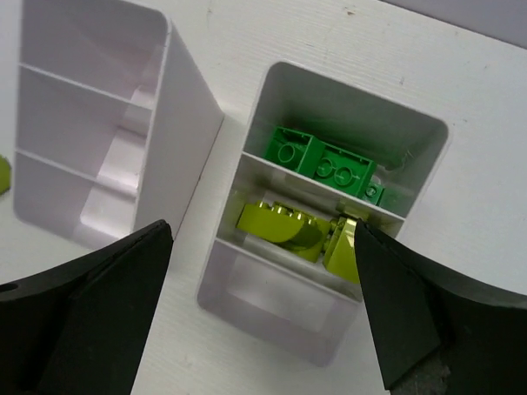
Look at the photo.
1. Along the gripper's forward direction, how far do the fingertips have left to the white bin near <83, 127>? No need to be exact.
Around 0.13m.
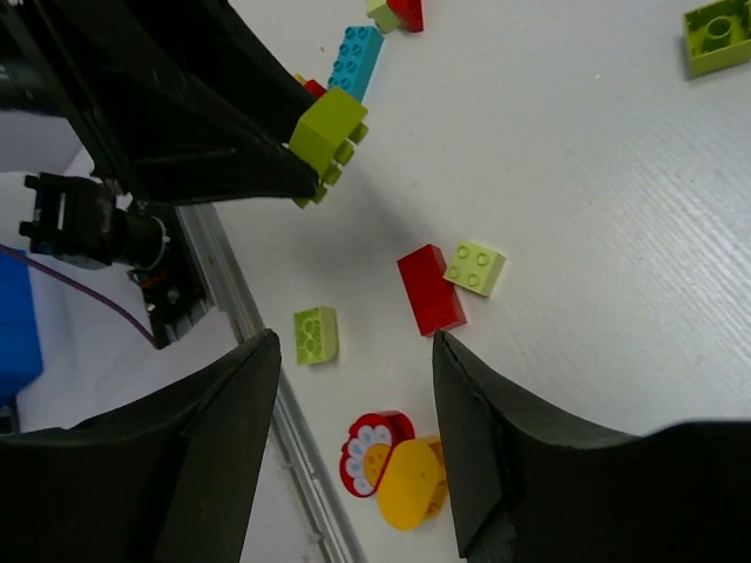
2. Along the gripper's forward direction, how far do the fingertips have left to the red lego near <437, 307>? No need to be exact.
Around 0.12m.
